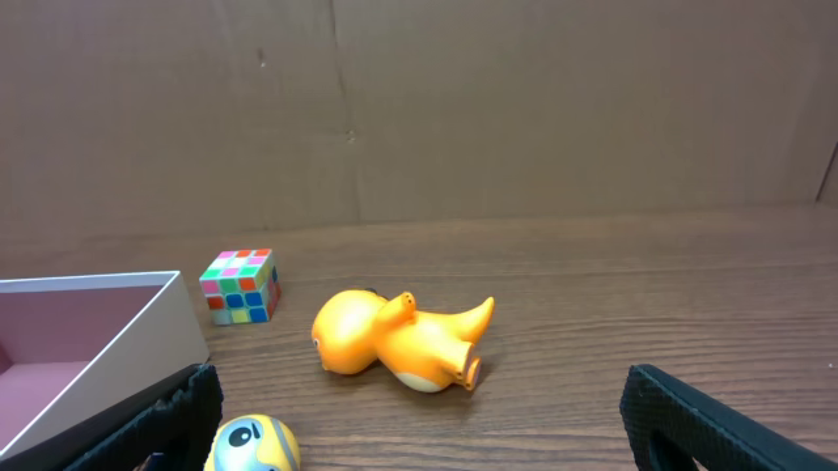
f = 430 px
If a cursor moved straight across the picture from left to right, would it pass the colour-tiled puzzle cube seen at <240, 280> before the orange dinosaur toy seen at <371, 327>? yes
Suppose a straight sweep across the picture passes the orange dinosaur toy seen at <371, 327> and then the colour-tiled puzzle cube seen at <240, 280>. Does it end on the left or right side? left
